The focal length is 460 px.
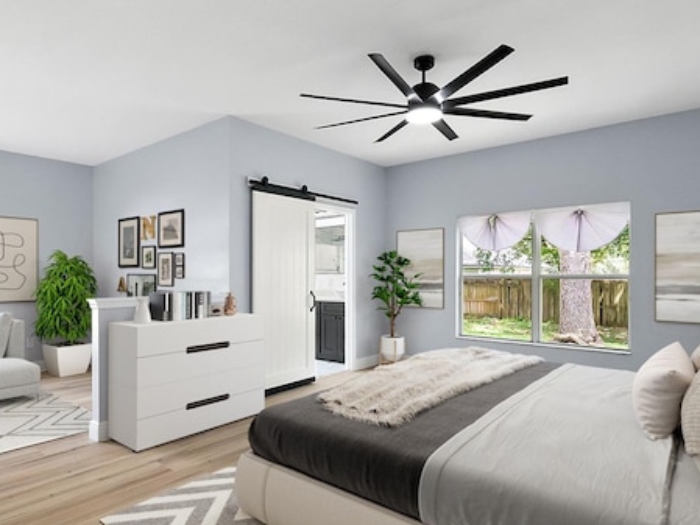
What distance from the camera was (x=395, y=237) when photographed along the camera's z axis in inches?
248

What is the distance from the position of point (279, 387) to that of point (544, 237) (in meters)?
3.31

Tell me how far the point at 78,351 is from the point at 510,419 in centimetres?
520

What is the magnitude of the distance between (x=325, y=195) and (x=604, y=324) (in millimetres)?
3268

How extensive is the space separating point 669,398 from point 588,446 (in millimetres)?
384

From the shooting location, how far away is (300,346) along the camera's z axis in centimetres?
503

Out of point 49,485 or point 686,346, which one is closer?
point 49,485

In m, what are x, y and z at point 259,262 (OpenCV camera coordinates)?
(-0.91, 0.01, 4.56)

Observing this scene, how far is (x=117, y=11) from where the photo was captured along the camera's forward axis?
2604 mm

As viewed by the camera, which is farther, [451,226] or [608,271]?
[451,226]

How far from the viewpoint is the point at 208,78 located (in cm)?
353

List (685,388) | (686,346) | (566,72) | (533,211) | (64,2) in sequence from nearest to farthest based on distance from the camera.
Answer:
(685,388), (64,2), (566,72), (686,346), (533,211)

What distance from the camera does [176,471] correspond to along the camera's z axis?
281 centimetres

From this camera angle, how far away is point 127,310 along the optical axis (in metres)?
3.51

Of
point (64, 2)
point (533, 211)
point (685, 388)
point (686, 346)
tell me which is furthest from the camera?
point (533, 211)

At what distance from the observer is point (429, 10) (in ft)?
8.84

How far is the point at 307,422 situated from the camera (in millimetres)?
2056

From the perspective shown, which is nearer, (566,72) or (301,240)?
(566,72)

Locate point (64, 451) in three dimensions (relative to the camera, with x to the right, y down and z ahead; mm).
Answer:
(-2013, 1330, 3081)

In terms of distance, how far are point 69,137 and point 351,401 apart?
4.55m

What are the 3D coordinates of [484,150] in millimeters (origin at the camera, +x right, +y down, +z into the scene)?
(1547, -1301, 5545)

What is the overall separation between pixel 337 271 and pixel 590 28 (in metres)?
4.88

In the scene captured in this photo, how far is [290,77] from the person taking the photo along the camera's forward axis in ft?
11.6
